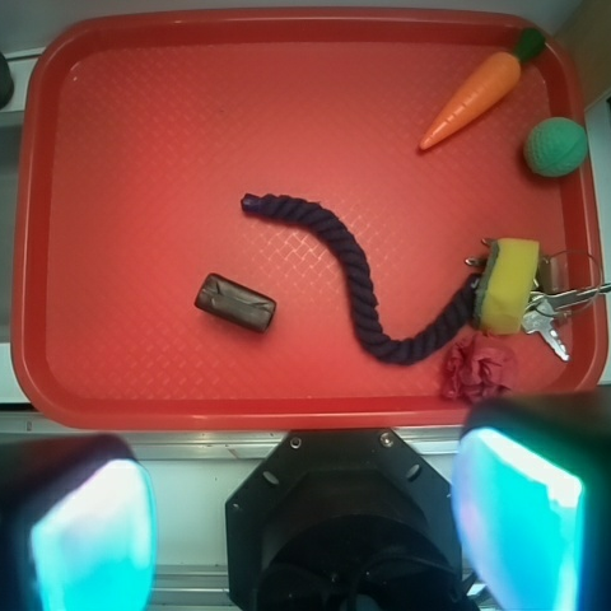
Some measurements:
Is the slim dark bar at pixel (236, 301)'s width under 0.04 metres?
yes
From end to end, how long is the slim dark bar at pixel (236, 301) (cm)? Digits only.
5.1
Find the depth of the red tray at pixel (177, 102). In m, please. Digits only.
0.310
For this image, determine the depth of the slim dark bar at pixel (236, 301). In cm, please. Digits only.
27.4
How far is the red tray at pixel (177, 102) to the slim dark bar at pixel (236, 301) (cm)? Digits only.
16.3
